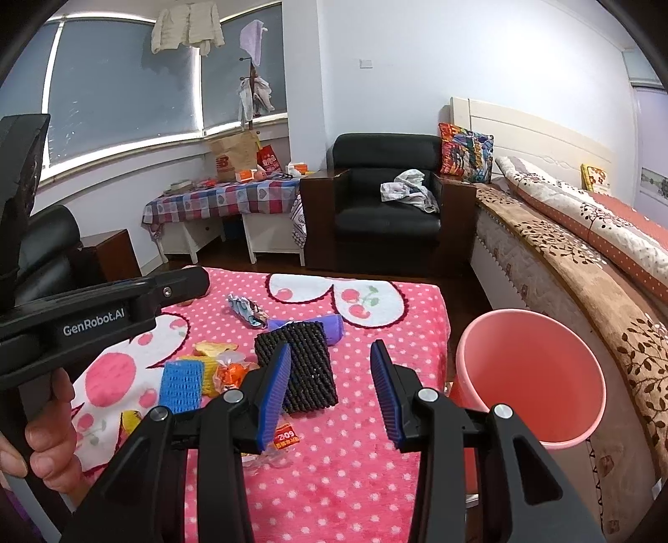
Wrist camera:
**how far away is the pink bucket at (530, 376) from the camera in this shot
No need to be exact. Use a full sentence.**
The camera is separated from the pink bucket at (530, 376) by 30 centimeters.

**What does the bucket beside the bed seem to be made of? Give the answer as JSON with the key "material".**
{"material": "plastic"}

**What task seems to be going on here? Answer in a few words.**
Picking up items with a hand-held gripper

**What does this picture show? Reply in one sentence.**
A hand-held gripper is poised over a table with a pink polka-dot cover and a cluster of small colourful items, in a room with a bed, a black armchair and a pink bucket.

